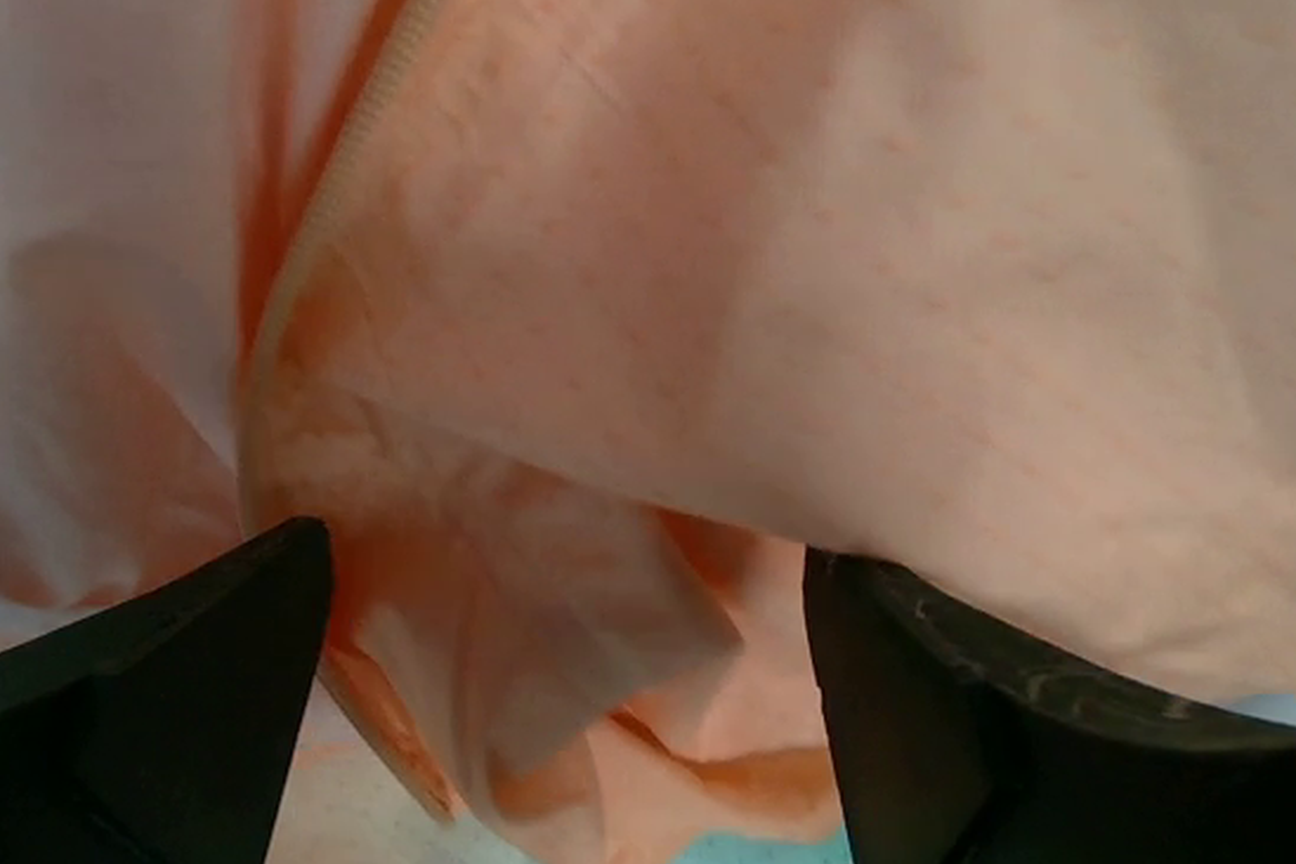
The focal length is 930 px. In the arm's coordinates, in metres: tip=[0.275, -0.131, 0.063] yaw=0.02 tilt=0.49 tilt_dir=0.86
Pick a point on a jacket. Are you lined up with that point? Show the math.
Jacket: at (851, 241)
Going straight down, the gripper lands at: (560, 538)
Offset right in the image ~ 0.042 m
Offset up in the image ~ 0.047 m
Image right, in the arm's axes = (cos(yaw), sin(yaw)) = (cos(0.02), sin(0.02)) = (1.000, 0.020)
Image up, in the arm's axes = (-sin(yaw), cos(yaw)) = (-0.020, 1.000)
Move = offset right * image right + offset up * image up = 0.042 * (1.000, 0.020) + 0.047 * (-0.020, 1.000) = (0.041, 0.048) m
New position = tip + move = (0.275, -0.131) + (0.041, 0.048) = (0.316, -0.083) m
Length of the move = sqrt(0.041**2 + 0.048**2) = 0.063 m
Lined up (within 0.02 m)? 0.063 >= 0.02, so no
